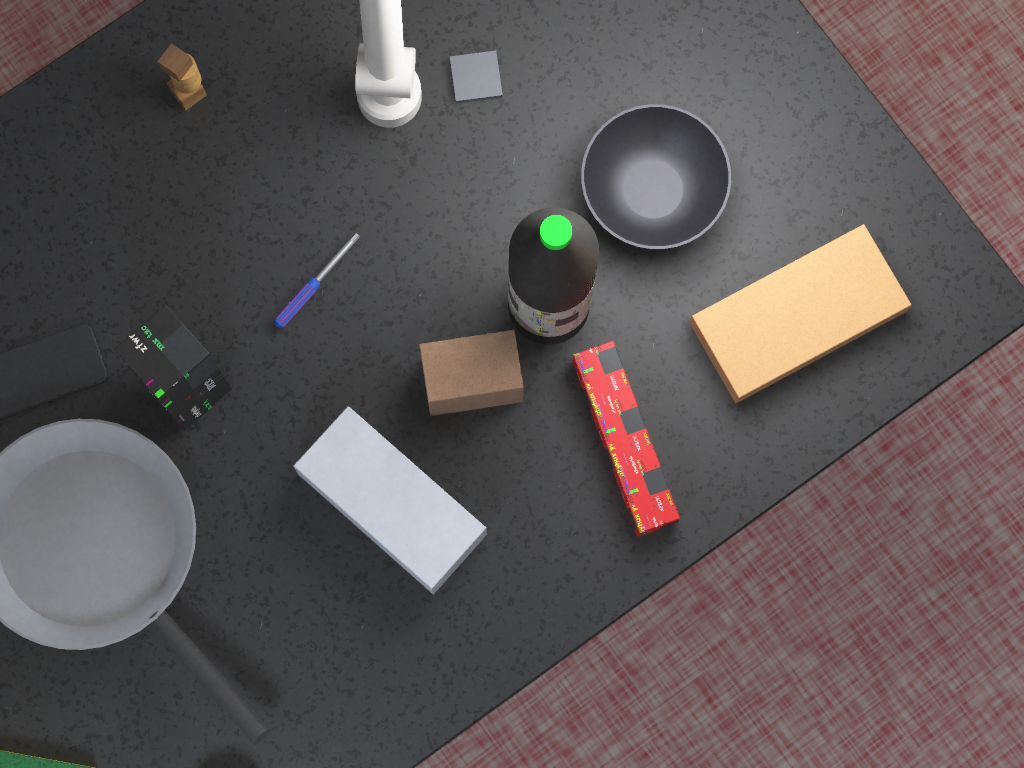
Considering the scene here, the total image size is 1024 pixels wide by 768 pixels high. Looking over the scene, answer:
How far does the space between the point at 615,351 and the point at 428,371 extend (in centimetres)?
20.3

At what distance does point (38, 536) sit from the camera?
233.6 centimetres

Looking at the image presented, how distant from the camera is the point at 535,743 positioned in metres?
2.995

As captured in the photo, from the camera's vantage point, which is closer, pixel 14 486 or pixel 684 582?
pixel 14 486

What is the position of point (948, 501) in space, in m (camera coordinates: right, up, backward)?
(0.600, -0.162, -3.060)

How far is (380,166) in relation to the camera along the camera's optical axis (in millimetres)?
2418

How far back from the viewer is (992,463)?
10.075ft

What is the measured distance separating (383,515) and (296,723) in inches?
9.29

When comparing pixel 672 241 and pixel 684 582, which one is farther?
pixel 684 582

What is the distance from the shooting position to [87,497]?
234.4 cm

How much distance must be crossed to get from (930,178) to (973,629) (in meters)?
0.843

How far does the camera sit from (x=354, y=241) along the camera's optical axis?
2393 mm

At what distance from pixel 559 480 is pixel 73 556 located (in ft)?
1.694

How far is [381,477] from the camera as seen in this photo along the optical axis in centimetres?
229.2

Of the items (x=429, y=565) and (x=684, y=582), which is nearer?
(x=429, y=565)

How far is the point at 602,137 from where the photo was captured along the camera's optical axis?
238.1 cm

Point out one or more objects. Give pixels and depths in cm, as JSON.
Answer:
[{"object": "bottle", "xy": [551, 274], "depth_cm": 213.0}, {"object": "box", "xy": [472, 372], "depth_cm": 229.1}]

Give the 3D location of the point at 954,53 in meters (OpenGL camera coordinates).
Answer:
(0.633, 0.473, -3.182)
